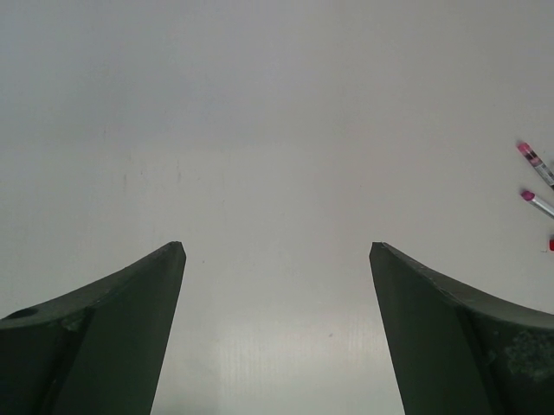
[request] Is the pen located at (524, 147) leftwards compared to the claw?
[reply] No
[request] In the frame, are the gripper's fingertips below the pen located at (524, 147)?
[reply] Yes.
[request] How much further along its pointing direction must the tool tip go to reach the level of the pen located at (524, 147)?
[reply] 21.0 cm forward.
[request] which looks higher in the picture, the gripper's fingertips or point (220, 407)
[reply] The gripper's fingertips.
